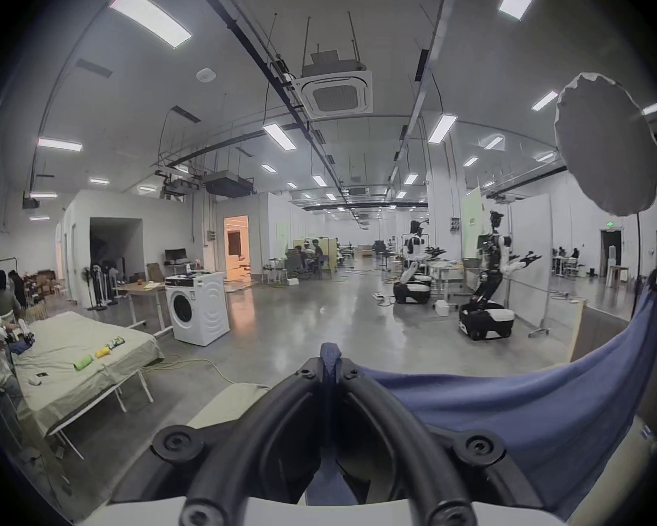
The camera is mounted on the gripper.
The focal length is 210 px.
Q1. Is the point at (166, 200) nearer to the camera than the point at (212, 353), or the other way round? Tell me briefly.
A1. Closer: the point at (212, 353)

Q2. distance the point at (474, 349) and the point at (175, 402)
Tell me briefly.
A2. approx 9.6 feet

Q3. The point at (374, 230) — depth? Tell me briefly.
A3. Around 25.4 feet.

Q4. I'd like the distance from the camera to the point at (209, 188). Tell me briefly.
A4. Looks like 19.6 feet.

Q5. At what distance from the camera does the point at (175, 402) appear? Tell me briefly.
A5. About 3.6 feet from the camera.

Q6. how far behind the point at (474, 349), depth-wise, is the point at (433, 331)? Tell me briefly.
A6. Close to 2.1 feet.

